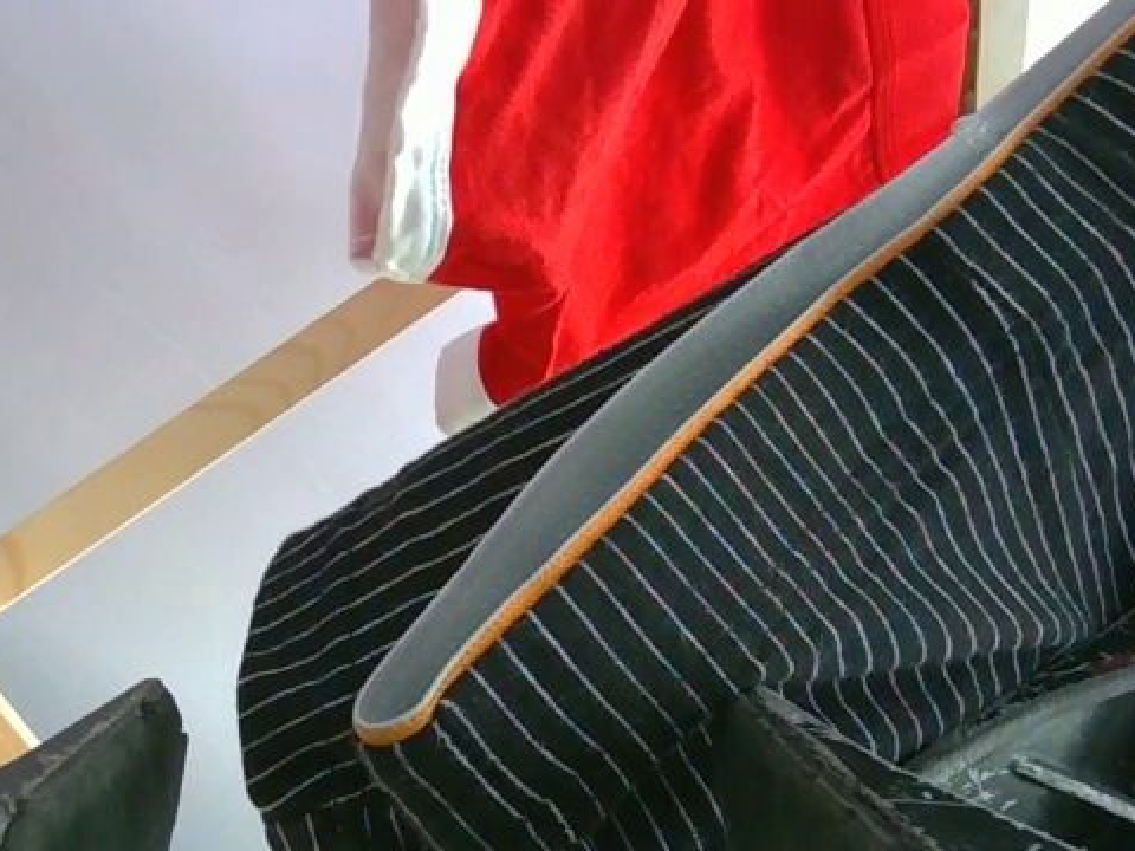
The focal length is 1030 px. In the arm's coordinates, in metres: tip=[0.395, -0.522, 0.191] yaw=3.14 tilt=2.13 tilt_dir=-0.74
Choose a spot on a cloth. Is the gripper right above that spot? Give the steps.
Cloth: at (968, 455)
Spot straight below the gripper: (445, 700)
Gap right in the picture ≈ 0.021 m
Gap up in the picture ≈ -0.003 m
Picture right, in the arm's axes = (cos(yaw), sin(yaw)) = (cos(3.14), sin(3.14)) = (-1.000, 0.002)
Picture up, in the arm's axes = (-sin(yaw), cos(yaw)) = (-0.002, -1.000)
Move = gap right × picture right + gap up × picture up = 0.021 × (-1.000, 0.002) + (-0.003) × (-0.002, -1.000) = (-0.021, 0.003) m
Goal = tip + move = (0.395, -0.522) + (-0.021, 0.003) = (0.374, -0.519) m
Length of the move = √((-0.021)² + 0.003²) = 0.021 m
Lined up (within 0.02 m)? 0.021 ≥ 0.02, so no
